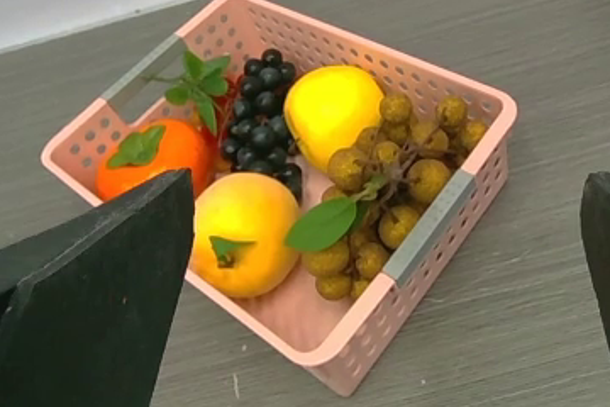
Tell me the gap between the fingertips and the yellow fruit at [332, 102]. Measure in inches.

Roughly 12.9 inches.

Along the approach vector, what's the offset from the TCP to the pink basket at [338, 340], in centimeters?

Roughly 4.6 centimeters ahead of the tips.

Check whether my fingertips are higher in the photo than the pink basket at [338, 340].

Yes.

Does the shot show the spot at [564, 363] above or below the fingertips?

In the shot, the spot at [564, 363] is below the fingertips.

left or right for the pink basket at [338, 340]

That's left.

